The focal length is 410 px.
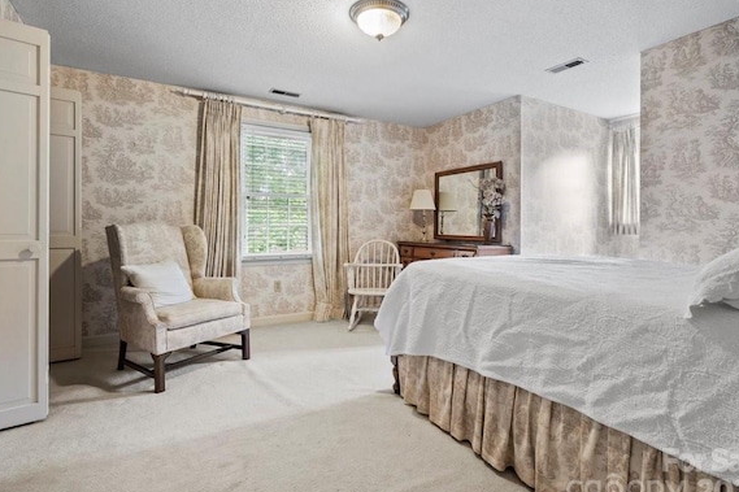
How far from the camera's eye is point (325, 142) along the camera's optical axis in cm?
459

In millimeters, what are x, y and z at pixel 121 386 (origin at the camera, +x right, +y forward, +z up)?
(-1576, 2630, -893)

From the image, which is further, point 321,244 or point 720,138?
point 321,244

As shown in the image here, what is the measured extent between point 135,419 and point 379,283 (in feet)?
9.25

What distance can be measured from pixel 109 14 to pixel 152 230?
1.50 m

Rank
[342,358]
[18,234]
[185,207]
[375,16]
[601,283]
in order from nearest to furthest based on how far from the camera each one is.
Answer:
[601,283] → [18,234] → [375,16] → [342,358] → [185,207]

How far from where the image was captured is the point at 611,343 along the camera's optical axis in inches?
50.2

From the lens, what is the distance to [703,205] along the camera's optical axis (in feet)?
9.06

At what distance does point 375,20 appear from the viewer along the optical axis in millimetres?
2477

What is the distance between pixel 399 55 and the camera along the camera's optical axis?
3.17 m

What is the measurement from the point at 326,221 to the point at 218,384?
2.32 metres

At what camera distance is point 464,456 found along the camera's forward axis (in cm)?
178

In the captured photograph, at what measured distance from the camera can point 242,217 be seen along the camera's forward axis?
14.0 ft

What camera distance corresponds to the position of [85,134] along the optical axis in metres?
3.56

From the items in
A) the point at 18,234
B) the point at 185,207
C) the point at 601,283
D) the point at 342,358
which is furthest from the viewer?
the point at 185,207

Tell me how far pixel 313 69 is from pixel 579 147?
3.09m

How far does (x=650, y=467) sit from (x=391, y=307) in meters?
1.41

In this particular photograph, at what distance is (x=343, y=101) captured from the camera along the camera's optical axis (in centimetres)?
433

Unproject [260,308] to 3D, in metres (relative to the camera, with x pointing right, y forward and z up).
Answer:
(-1.15, 4.34, -0.66)

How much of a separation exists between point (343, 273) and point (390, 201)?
114 centimetres

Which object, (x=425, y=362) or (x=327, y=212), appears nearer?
(x=425, y=362)

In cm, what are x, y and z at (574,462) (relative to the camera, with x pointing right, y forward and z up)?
(72, 140, -76)
